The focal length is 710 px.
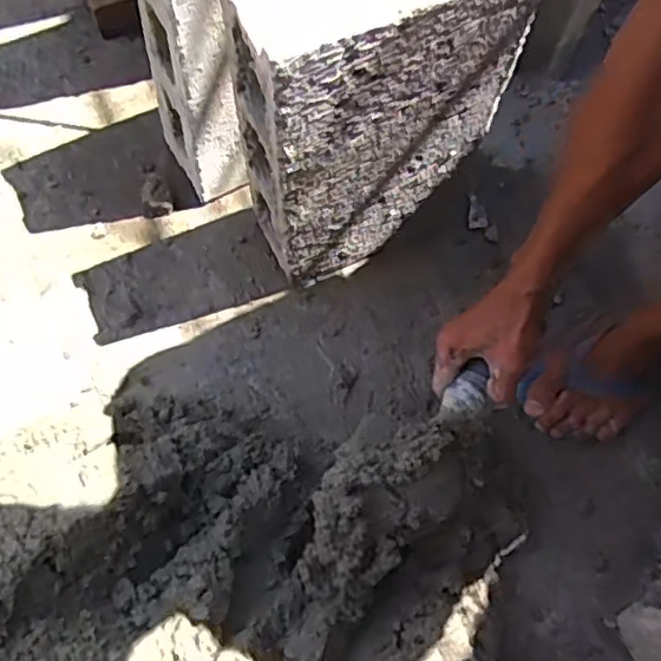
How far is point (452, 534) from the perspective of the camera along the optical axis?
0.652 metres

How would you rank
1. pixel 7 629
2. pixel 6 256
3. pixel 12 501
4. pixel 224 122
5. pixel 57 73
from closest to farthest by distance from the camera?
pixel 7 629 < pixel 12 501 < pixel 224 122 < pixel 6 256 < pixel 57 73

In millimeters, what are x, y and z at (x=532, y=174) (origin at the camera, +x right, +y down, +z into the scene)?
(244, -189, 841)

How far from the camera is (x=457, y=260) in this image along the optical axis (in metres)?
0.797

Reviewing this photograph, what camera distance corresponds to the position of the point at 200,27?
1.851 ft

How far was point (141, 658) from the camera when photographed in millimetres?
542

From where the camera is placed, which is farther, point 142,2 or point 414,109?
point 142,2

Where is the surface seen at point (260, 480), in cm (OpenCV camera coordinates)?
(-6.5, 13.7, 66.0)

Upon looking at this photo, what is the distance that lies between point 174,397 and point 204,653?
0.256 meters

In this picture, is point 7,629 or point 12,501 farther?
point 12,501

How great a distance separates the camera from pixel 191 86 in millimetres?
620

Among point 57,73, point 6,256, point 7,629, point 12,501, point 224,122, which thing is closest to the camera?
point 7,629

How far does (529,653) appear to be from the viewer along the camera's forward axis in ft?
2.168

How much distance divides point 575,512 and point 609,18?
64.6 cm

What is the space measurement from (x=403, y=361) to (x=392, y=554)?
22.4 centimetres

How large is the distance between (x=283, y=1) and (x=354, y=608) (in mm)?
468

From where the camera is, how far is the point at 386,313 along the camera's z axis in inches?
30.26

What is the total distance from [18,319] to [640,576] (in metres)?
0.675

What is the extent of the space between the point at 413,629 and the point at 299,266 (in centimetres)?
34.6

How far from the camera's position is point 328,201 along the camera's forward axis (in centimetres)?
61.2

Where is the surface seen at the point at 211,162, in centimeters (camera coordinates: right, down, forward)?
(-12.5, -17.7, 73.0)

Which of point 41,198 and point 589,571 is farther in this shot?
point 41,198

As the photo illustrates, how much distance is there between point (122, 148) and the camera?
2.659ft
